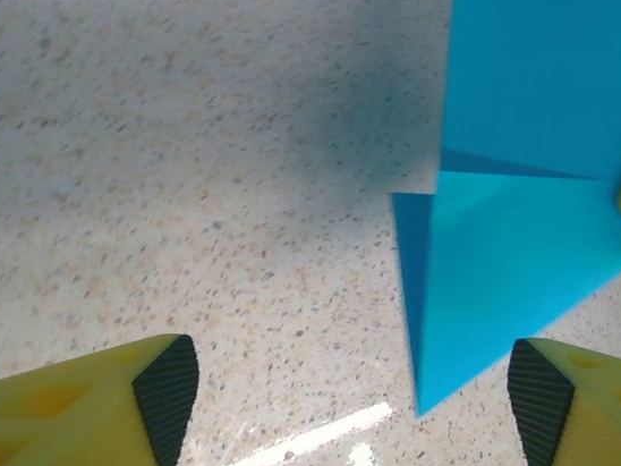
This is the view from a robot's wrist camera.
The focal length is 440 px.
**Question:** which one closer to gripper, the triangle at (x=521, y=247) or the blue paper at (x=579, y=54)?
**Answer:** the triangle

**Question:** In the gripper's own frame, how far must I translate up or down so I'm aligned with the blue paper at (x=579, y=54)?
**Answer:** up by 4.7 cm

